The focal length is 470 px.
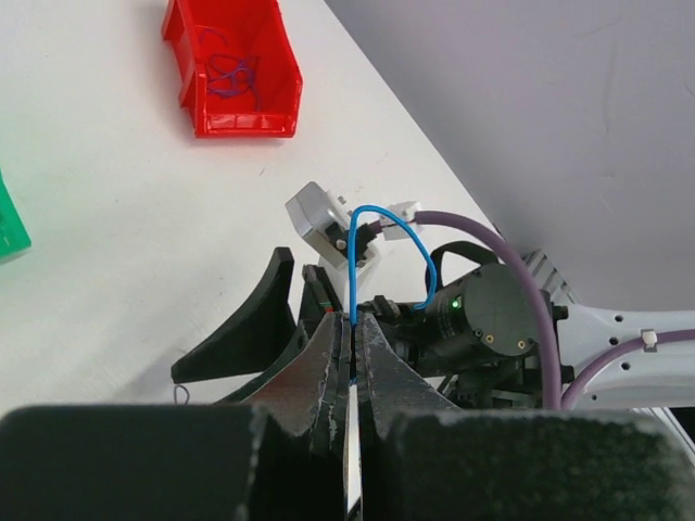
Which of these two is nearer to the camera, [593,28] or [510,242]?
[593,28]

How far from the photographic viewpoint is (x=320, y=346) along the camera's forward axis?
0.11 meters

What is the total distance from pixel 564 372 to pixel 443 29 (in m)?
0.56

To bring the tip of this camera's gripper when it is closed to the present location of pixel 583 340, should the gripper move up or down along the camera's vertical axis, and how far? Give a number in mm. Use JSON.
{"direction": "down", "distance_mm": 35}

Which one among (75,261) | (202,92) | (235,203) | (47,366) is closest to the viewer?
(47,366)

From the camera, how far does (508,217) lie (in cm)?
79.2

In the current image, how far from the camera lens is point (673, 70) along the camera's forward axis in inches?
21.26

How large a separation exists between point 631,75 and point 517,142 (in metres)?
0.17

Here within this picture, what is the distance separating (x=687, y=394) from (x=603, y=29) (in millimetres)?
453

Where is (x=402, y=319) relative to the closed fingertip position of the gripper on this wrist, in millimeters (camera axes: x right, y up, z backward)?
(35, -20, -169)

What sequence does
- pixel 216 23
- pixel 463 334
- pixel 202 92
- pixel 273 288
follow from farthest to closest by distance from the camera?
pixel 216 23 → pixel 202 92 → pixel 273 288 → pixel 463 334

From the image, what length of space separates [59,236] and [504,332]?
0.39m

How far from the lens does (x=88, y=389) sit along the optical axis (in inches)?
16.00

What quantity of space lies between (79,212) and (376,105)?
427mm

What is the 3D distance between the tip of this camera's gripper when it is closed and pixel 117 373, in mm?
351

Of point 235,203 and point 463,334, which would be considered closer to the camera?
point 463,334

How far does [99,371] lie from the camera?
415mm

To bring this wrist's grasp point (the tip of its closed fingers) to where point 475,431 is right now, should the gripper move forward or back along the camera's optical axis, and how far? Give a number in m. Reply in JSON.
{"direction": "back", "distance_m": 0.116}

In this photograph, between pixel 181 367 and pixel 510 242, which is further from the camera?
pixel 510 242

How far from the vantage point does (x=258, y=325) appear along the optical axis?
332mm

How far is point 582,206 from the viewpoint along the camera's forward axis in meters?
0.70

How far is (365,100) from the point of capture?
0.69 meters

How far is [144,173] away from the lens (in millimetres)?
491

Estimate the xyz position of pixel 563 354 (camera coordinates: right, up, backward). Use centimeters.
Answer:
(15.0, -6.5, -32.2)

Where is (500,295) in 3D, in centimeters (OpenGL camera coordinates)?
(8.9, -2.1, -27.4)

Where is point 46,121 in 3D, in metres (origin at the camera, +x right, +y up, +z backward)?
(-0.290, 0.134, -0.459)

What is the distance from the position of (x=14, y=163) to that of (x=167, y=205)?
13.5 cm
